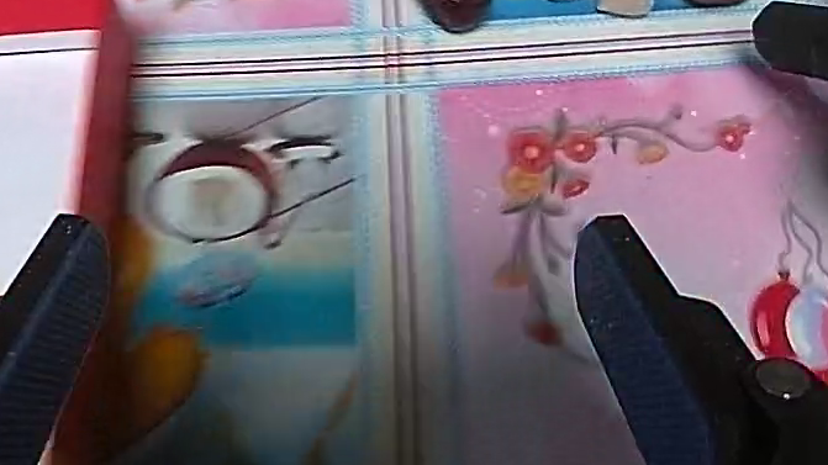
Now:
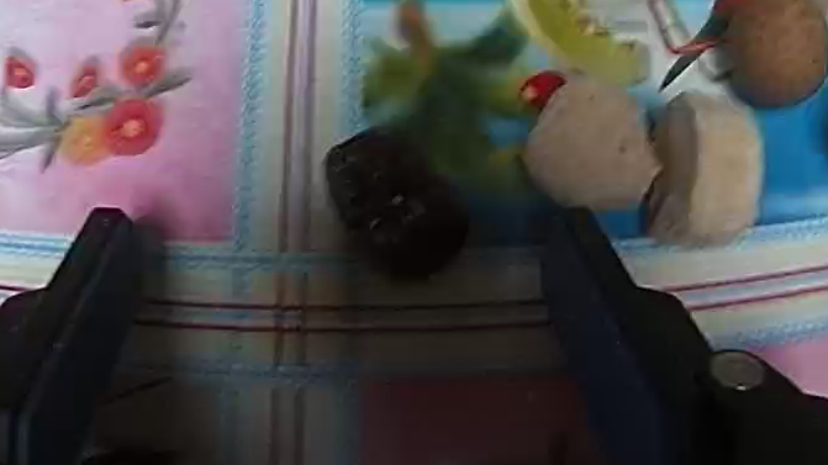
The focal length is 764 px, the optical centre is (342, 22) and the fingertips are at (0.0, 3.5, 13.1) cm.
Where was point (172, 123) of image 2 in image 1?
out of view
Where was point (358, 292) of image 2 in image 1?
[432, 43]
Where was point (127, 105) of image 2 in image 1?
out of view
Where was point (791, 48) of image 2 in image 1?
out of view
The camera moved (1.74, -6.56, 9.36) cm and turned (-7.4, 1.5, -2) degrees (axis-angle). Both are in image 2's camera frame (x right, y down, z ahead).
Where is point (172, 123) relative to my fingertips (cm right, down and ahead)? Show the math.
Match in image 1: out of view, so can't triangulate
Depth by eye ~ 13.9 cm
Right of the camera = (x - centre x) * depth / focal length = (172 - 342) * 13.9 / 764 = -3.1 cm
Down from the camera = (y - centre y) * depth / focal length = (123 - 22) * 13.9 / 764 = 1.8 cm
From the fingertips = (right, down, depth) - fingertips = (-3.1, 1.8, 13.9) - (0.0, 3.5, 13.1) = (-3.1, -1.7, 0.8) cm
Between the fingers? maybe
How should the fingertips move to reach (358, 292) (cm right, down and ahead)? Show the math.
Match in image 1: (432, 43)
Lens distortion: small
Without the rotation = (432, 43) rotated by (7.4, -1.5, 2) degrees = (413, -53)
Disparity in y = -53 - 292 = -345 px
Pixels from centre = -53 - 22 = -75 px
Depth = (focal length * move down - pixels from centre * move ahead) / disparity = (764 * (-6.56) - (-75) * 9.36) / (-345) = (-5011.84 - (-702)) / (-345) = -4309.84 / (-345) = 12.5 cm
Right of the camera ~ 0.3 cm
Down from the camera ~ 4.6 cm
From the fingertips = (right, down, depth) - fingertips = (0.3, 4.6, 12.5) - (0.0, 3.5, 13.1) = (0.3, 1.1, -0.6) cm
Between the fingers? yes
